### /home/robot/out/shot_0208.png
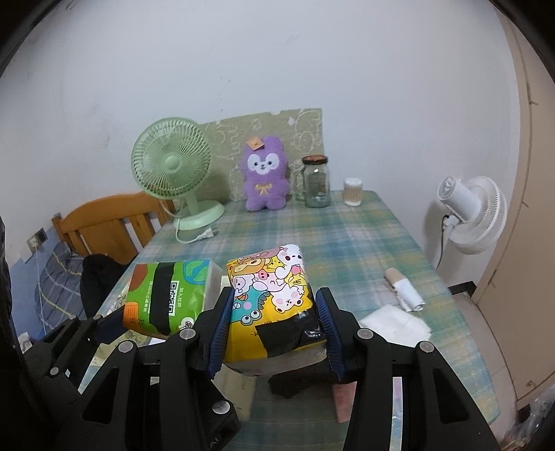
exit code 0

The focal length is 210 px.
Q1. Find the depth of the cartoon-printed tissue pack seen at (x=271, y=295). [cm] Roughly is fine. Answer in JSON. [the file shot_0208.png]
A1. {"answer_cm": 11}

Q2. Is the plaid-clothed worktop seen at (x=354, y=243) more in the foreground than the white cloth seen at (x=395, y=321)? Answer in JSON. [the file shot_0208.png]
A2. {"answer": false}

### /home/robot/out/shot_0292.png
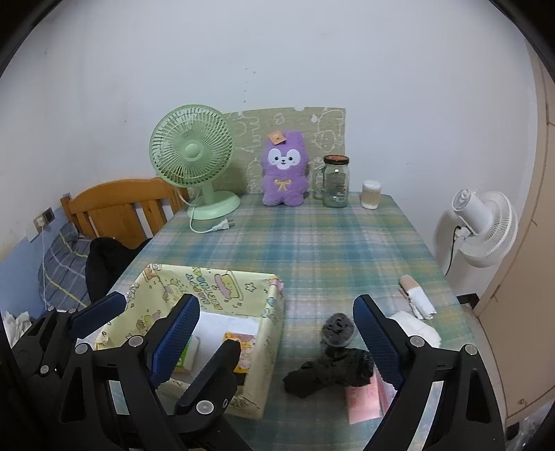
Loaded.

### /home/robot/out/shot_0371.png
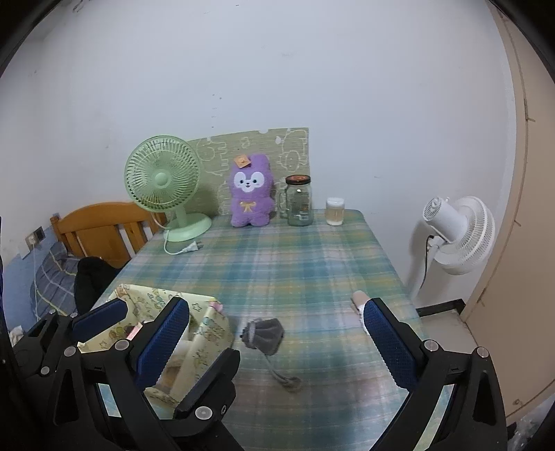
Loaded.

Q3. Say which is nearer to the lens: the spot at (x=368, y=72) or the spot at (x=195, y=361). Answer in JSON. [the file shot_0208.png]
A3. {"answer": "spot at (x=195, y=361)"}

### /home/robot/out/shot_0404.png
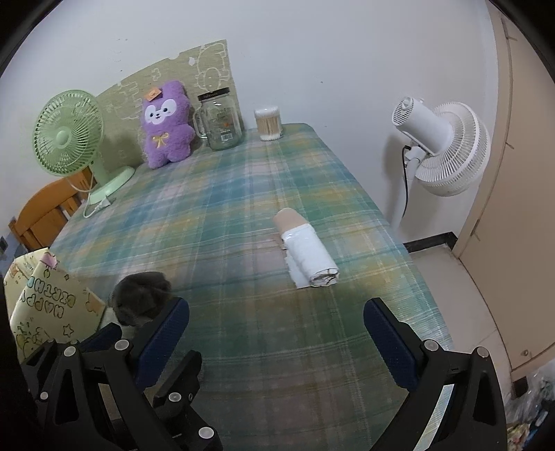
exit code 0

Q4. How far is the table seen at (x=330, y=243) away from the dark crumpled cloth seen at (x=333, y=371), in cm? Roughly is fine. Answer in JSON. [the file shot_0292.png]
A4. {"answer_cm": 30}

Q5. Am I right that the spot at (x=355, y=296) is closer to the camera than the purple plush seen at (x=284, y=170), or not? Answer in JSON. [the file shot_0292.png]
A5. {"answer": true}

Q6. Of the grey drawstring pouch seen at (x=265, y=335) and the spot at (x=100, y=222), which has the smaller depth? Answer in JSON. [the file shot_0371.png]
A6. {"answer": "grey drawstring pouch seen at (x=265, y=335)"}

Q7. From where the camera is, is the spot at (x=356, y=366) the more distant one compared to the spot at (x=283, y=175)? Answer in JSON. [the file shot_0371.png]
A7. {"answer": false}

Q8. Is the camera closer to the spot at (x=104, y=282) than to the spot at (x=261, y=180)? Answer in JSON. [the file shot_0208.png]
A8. {"answer": false}

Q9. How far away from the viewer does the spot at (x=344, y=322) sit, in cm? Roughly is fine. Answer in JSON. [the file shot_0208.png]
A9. {"answer_cm": 8}

